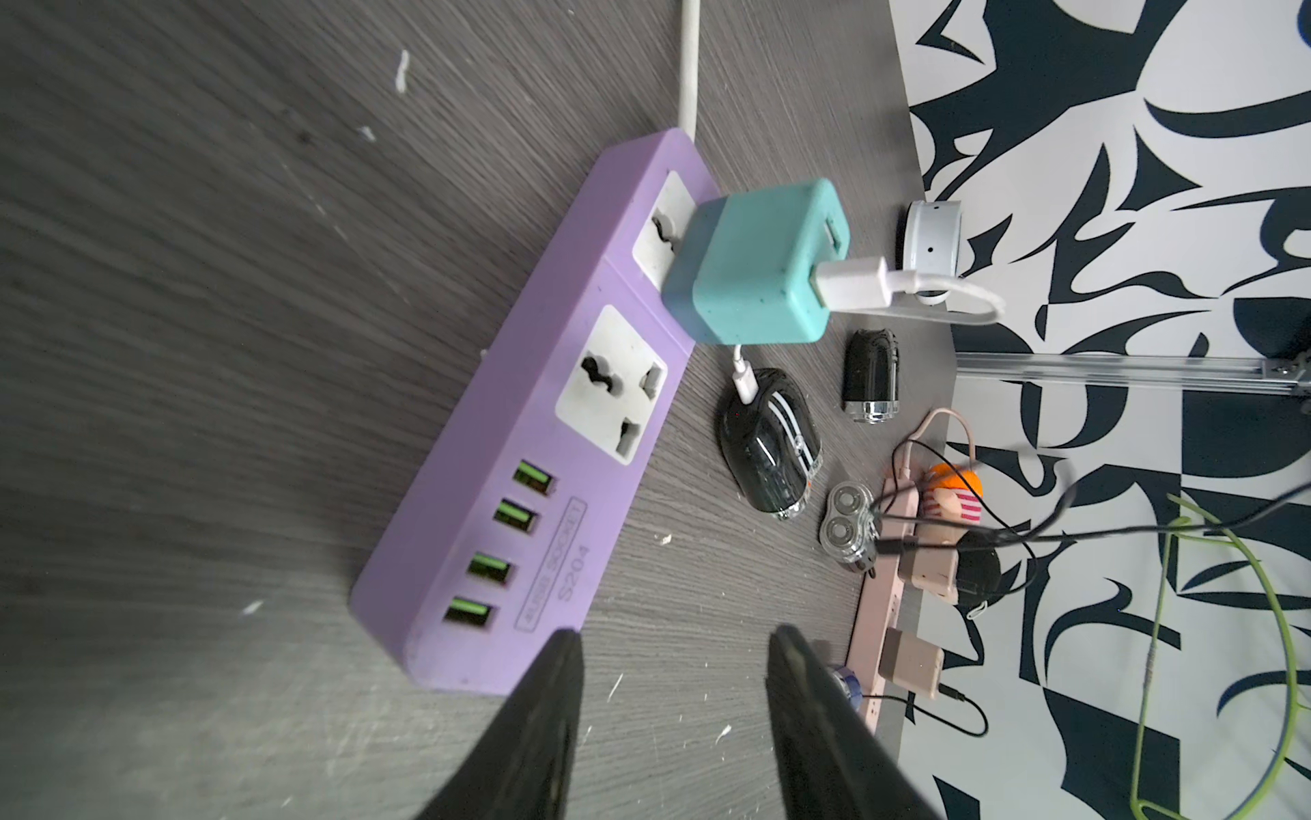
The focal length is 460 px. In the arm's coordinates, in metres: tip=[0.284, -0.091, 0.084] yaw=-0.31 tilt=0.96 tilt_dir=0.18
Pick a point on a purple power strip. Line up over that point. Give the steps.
Purple power strip: at (498, 498)
Going straight down, the gripper lands at: (553, 596)
Error right in the image ≈ -0.014 m
Error up in the image ≈ 0.027 m
Image right, in the arm's axes = (cos(yaw), sin(yaw)) = (cos(-0.31), sin(-0.31)) = (0.952, -0.305)
Image up, in the arm's axes = (-sin(yaw), cos(yaw)) = (0.305, 0.952)
Move = error right × image right + error up × image up = -0.014 × (0.952, -0.305) + 0.027 × (0.305, 0.952) = (-0.005, 0.030) m
Target = tip + move = (0.284, -0.091) + (-0.005, 0.030) = (0.279, -0.061) m
Length of the move = √((-0.005)² + 0.030²) = 0.030 m
Lined up before the move (within 0.02 m)? 0.030 ≥ 0.02, so no
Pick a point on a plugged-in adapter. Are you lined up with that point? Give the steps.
Plugged-in adapter: at (751, 270)
Going straight down, the gripper lands at: (553, 596)
Error right in the image ≈ 0.042 m
Error up in the image ≈ 0.080 m
Image right, in the arm's axes = (cos(yaw), sin(yaw)) = (cos(-0.31), sin(-0.31)) = (0.952, -0.305)
Image up, in the arm's axes = (-sin(yaw), cos(yaw)) = (0.305, 0.952)
Move = error right × image right + error up × image up = 0.042 × (0.952, -0.305) + 0.080 × (0.305, 0.952) = (0.064, 0.063) m
Target = tip + move = (0.284, -0.091) + (0.064, 0.063) = (0.348, -0.028) m
Length of the move = √(0.064² + 0.063²) = 0.090 m
Lined up (within 0.02 m)? 0.090 ≥ 0.02, so no
